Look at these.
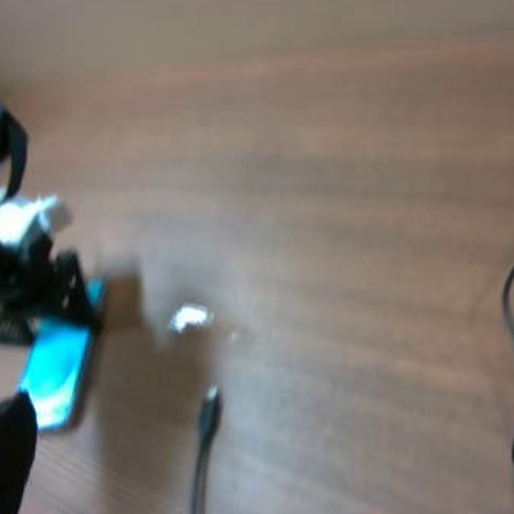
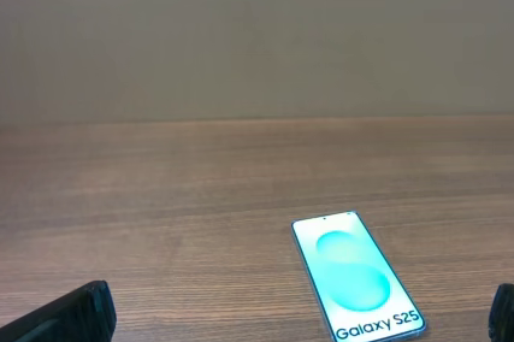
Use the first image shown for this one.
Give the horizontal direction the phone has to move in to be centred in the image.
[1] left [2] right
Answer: [2] right
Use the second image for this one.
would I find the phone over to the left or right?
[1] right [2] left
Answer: [1] right
